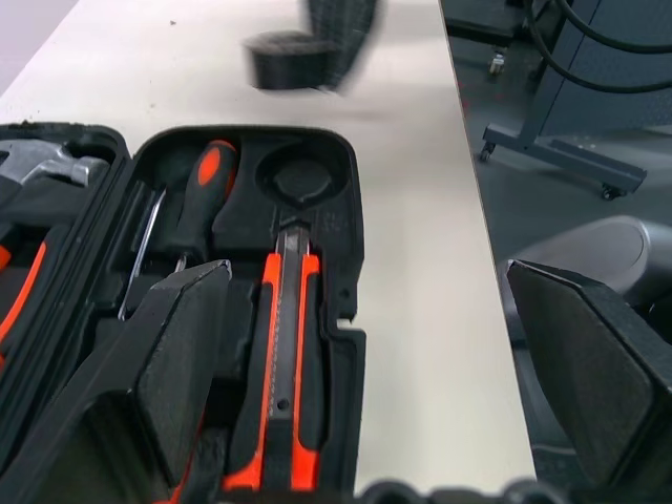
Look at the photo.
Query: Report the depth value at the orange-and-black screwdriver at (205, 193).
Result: It's roughly 0.243 m from the lens.
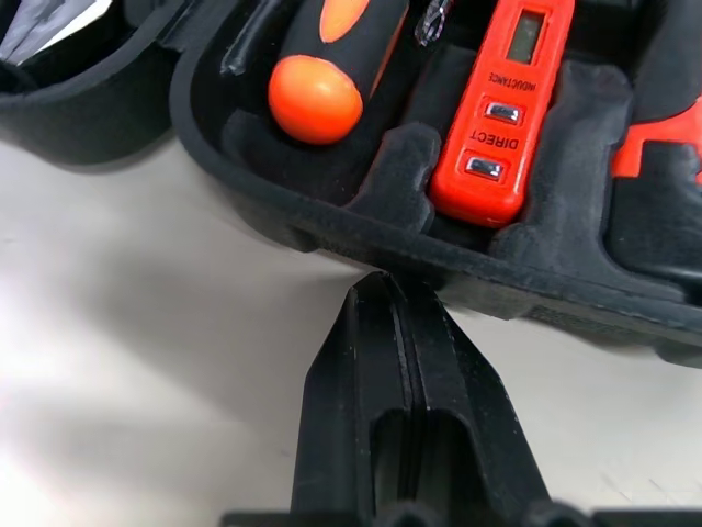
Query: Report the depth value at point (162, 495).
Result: It's roughly 0.087 m from the lens.
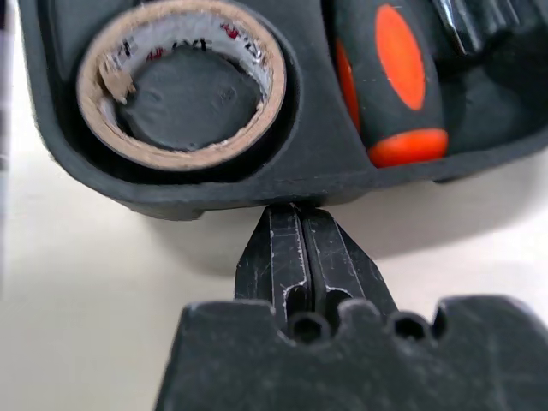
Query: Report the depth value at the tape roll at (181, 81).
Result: It's roughly 0.098 m from the lens.
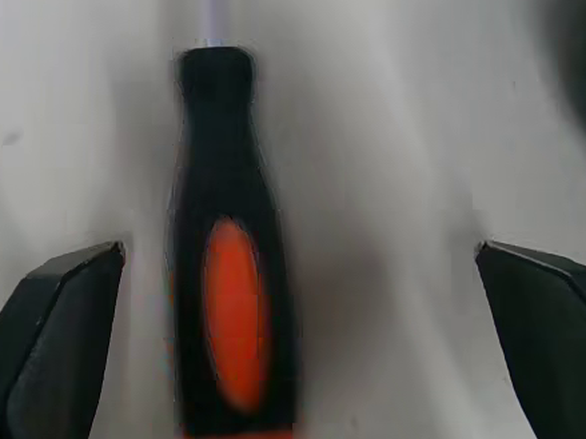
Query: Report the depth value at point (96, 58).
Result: It's roughly 0.124 m from the lens.
